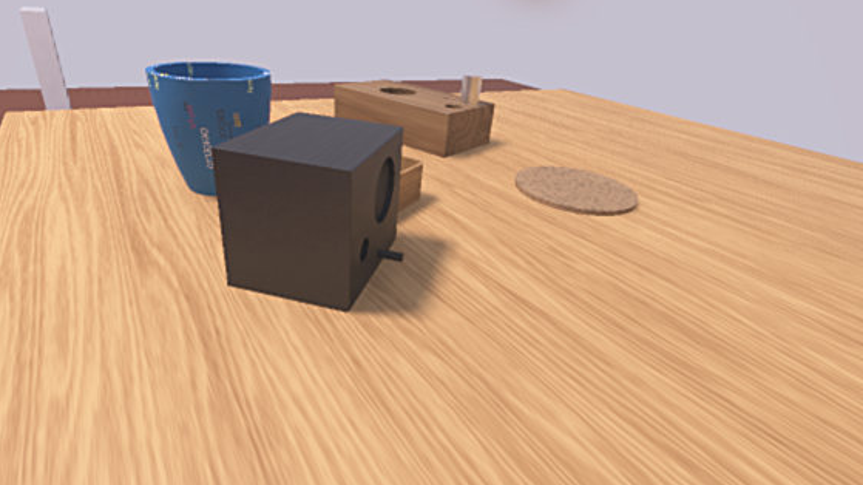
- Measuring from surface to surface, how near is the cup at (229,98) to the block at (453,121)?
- 13.6 cm.
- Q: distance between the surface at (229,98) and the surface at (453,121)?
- 19.0 cm.
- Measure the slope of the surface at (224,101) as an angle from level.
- 86 degrees.
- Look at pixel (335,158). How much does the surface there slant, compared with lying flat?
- 0 degrees.
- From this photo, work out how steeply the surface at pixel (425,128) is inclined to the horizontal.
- 90 degrees.
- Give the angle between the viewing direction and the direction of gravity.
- 62 degrees.
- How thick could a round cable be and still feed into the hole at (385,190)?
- 3.2 cm.
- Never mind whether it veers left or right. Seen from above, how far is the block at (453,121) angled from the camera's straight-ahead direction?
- 56 degrees.
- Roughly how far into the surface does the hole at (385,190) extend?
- 0.3 cm.
